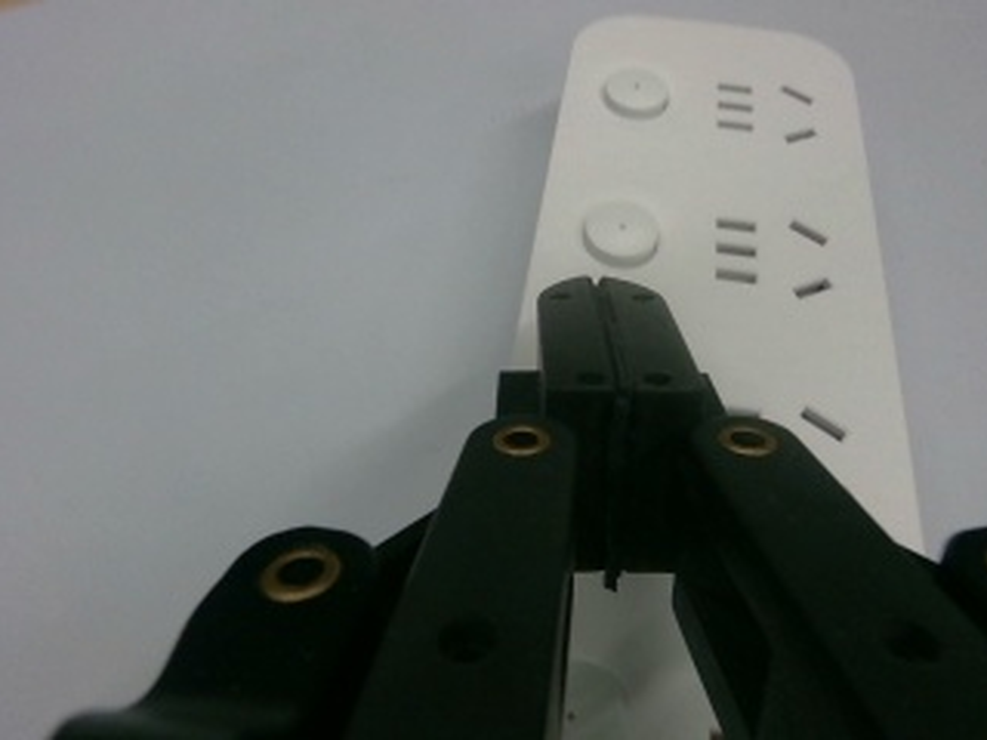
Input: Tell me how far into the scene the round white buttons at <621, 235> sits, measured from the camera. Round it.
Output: 13 centimetres
